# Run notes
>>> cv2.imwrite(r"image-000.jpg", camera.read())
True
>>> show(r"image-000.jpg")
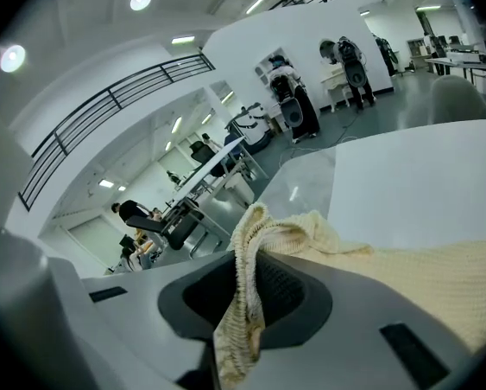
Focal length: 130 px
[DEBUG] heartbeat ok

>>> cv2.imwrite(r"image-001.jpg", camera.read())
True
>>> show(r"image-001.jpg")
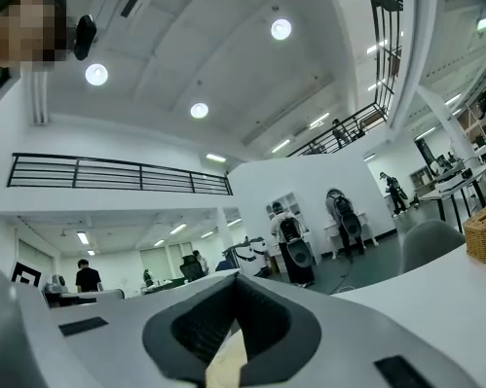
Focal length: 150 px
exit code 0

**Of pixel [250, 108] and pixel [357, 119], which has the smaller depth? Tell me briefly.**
pixel [357, 119]

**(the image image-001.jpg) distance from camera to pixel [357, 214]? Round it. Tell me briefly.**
Roughly 2.7 meters from the viewpoint.

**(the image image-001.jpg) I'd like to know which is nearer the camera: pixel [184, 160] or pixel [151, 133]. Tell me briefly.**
Pixel [151, 133], it seems.

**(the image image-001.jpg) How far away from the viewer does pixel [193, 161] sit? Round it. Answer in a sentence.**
It's roughly 5.0 meters from the lens.

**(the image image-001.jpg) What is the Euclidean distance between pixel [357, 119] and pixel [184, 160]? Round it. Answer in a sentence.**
I get 6.4 meters.

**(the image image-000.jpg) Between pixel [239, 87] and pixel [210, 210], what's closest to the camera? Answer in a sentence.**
Pixel [210, 210] is nearer.

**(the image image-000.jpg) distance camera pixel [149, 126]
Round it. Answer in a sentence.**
Its depth is about 2.8 meters.

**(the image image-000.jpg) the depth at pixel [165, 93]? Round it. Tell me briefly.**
2.4 meters, roughly.

